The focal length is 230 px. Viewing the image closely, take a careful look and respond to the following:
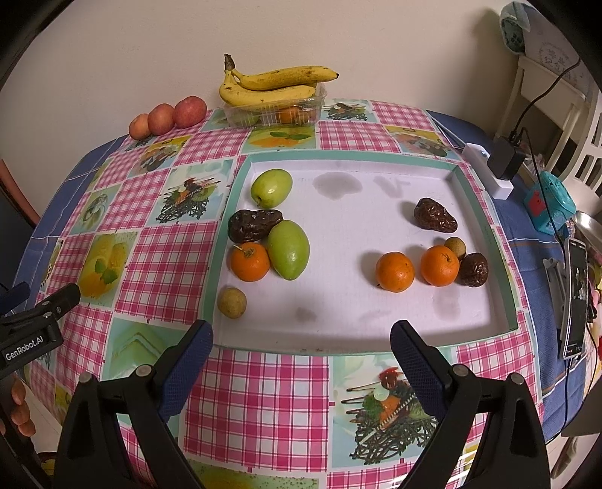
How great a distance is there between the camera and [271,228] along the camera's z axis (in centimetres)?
22.3

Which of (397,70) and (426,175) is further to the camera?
(397,70)

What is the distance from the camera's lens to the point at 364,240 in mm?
228

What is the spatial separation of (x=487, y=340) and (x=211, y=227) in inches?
12.87

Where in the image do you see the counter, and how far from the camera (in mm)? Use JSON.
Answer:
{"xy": [263, 395], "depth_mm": 162}

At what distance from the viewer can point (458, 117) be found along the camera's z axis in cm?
40.9

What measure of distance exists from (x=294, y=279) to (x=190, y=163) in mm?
270

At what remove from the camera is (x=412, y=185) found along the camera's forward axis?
10.45 inches

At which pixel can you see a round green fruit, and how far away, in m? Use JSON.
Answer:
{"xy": [272, 187], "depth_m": 0.229}

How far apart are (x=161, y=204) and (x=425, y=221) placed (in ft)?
1.127

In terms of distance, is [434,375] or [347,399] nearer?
[434,375]

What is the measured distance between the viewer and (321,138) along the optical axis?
32.4cm

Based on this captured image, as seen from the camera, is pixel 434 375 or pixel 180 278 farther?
pixel 180 278

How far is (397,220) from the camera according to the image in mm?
238

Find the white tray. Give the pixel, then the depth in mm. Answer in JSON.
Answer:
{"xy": [376, 177], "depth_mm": 274}

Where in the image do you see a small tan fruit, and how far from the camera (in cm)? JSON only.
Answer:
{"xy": [232, 303], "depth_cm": 18.4}

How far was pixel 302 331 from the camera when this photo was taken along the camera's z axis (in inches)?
7.43

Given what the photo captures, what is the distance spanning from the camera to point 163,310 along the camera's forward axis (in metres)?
0.204

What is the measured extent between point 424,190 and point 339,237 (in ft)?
0.467

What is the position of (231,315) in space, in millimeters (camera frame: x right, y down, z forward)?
(-58, 48, 184)

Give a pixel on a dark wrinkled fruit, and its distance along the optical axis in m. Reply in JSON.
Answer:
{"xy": [253, 225], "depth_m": 0.212}

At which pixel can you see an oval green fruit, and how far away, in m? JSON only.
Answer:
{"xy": [289, 249], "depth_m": 0.191}

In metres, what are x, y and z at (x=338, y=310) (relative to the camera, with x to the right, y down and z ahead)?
(0.033, 0.045, 0.196)
